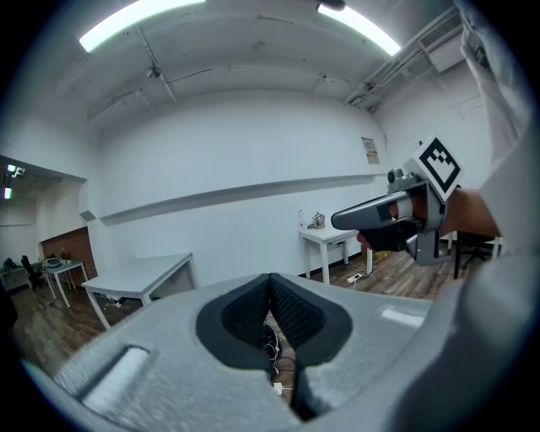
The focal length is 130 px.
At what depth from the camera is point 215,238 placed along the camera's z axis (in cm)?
157.5

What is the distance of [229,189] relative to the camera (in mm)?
1519

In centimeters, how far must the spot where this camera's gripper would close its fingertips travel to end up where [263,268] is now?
174.4

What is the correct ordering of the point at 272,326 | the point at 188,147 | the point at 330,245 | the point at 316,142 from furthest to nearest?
1. the point at 330,245
2. the point at 316,142
3. the point at 188,147
4. the point at 272,326

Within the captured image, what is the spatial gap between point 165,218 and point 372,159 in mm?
3631

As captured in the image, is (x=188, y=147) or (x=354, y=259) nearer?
(x=188, y=147)

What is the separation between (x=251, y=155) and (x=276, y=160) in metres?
0.33

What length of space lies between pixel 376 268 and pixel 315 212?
1.31 meters

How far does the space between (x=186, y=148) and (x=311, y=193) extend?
1.83m

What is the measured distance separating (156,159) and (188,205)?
769mm

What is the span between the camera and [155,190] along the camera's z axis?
1.28 m

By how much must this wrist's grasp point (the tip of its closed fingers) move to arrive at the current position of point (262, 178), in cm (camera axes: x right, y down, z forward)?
(-8.9, -48.7, 143.8)

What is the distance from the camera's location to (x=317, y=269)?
1846 mm

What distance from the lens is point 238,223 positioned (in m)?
1.63

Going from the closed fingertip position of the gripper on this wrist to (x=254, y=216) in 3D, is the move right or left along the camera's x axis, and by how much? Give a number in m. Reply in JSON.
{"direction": "left", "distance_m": 0.206}

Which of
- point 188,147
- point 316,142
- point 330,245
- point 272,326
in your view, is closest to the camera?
point 272,326

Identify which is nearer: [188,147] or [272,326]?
[272,326]

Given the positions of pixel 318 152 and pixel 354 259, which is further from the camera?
pixel 354 259

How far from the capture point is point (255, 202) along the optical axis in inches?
65.87

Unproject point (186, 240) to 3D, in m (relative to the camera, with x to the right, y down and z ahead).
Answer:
(-1.108, 0.359, 1.499)

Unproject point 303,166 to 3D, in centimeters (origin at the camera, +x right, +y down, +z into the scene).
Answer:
(46.6, -64.0, 165.5)

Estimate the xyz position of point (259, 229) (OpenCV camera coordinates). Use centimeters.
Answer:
(-13.2, 22.4, 168.0)

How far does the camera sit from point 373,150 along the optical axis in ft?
6.52

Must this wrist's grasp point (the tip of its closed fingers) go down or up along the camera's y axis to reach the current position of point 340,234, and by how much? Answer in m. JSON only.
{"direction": "down", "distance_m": 0.184}

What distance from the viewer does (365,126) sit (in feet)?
6.43

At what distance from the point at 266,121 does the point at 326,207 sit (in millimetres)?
1543

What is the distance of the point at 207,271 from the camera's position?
1.55 meters
